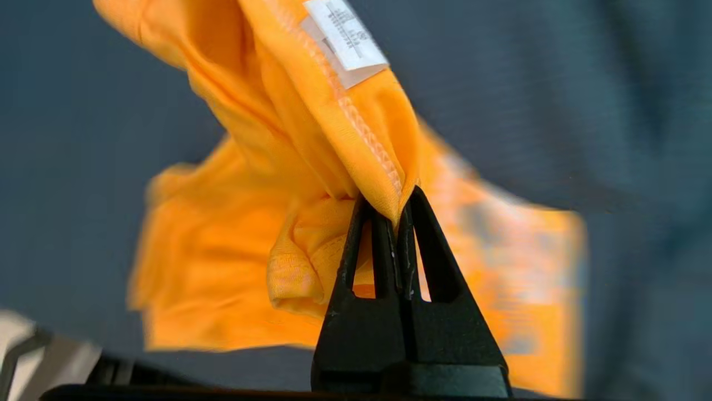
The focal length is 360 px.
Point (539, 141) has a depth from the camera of 10.5 inches.
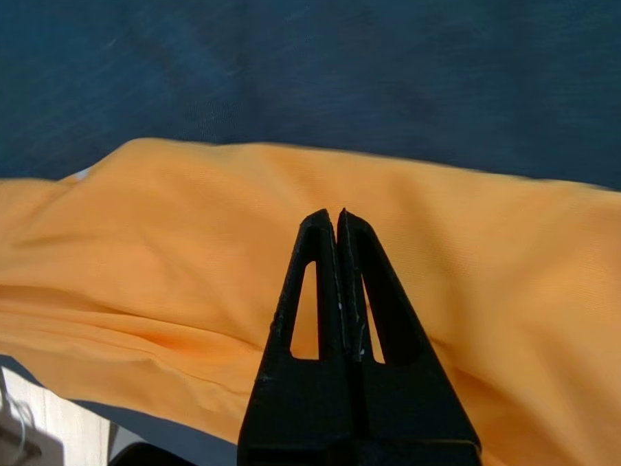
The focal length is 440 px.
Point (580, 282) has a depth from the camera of 5.6 inches.
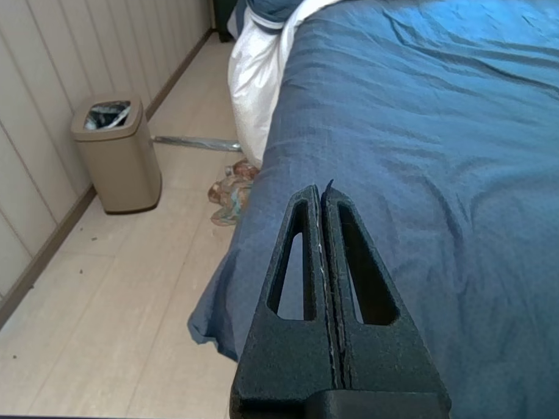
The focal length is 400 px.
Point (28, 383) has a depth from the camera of 29.2 inches.
